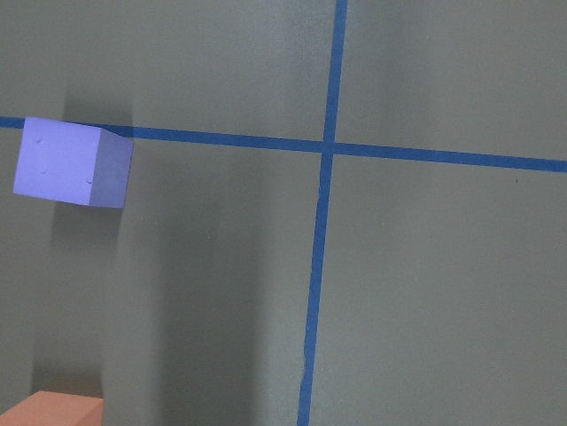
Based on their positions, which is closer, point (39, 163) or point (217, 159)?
point (39, 163)

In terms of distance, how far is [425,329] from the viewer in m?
0.350

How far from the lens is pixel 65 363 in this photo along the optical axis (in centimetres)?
36.5

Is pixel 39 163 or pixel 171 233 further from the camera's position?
pixel 171 233

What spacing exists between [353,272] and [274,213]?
0.282 feet

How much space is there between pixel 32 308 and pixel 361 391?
301 millimetres

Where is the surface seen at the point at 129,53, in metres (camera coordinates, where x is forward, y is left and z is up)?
(0.369, 0.139, 0.142)

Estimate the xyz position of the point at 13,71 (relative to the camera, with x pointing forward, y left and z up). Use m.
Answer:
(0.374, 0.248, 0.129)

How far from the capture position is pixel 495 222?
0.350 meters

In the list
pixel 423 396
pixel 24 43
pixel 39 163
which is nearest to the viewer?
pixel 39 163

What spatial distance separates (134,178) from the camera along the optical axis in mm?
366

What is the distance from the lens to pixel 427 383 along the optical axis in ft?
1.146

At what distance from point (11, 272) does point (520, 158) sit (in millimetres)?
462

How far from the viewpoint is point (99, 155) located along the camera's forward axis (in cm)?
31.2

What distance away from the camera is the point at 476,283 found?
349 millimetres

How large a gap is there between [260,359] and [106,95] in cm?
27.3

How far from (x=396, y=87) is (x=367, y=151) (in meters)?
0.061

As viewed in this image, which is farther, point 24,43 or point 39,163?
point 24,43

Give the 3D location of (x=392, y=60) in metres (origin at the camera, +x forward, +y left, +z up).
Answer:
(0.357, -0.095, 0.132)

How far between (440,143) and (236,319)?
234mm

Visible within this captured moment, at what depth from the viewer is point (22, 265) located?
369mm

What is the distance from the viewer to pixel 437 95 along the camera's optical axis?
13.96 inches

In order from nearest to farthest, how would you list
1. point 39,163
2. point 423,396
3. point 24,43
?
point 39,163
point 423,396
point 24,43
